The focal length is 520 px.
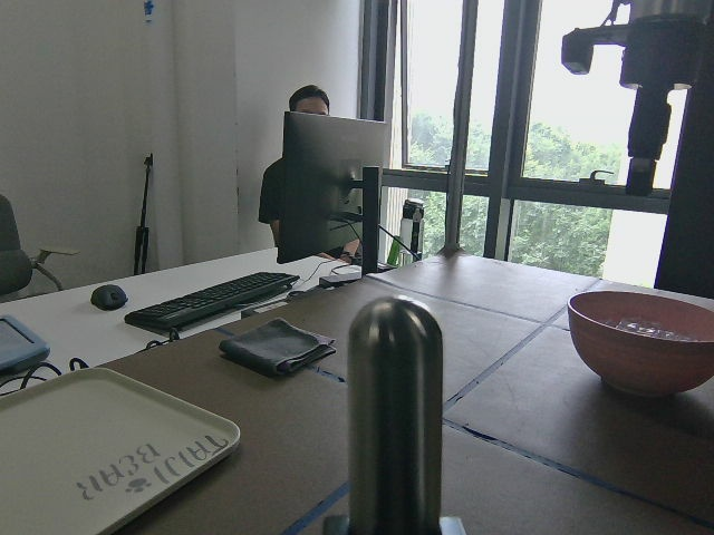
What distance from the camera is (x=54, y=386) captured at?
61.2 centimetres

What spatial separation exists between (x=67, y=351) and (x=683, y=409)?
0.973 m

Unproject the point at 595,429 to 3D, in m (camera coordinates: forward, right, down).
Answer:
(0.576, 0.264, 0.177)

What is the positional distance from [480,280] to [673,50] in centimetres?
71.5

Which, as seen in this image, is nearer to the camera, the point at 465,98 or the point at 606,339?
the point at 606,339

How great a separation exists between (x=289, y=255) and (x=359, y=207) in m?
0.323

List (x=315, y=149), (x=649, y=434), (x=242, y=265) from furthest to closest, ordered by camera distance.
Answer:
(x=242, y=265) > (x=315, y=149) > (x=649, y=434)

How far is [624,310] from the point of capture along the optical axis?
0.767 metres

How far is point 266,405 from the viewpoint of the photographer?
1.969 feet

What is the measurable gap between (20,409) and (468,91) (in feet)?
3.886

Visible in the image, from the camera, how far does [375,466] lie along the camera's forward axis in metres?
0.107

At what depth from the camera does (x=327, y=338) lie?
0.778 meters

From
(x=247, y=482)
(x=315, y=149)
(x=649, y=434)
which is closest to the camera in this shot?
(x=247, y=482)

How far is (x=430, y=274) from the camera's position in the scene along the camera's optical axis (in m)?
1.202

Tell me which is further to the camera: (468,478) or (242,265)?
(242,265)

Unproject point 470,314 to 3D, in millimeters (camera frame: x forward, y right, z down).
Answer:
(940, 204, 80)

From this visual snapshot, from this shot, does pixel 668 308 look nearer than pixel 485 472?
No

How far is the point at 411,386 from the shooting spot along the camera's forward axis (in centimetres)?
10.6

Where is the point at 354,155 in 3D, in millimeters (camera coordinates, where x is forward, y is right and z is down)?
(1308, -9, -290)

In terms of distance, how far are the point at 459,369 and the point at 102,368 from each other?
462 millimetres

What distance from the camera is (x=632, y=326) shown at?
717mm

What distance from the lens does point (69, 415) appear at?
56.1cm

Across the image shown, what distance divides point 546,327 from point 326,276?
0.661 meters
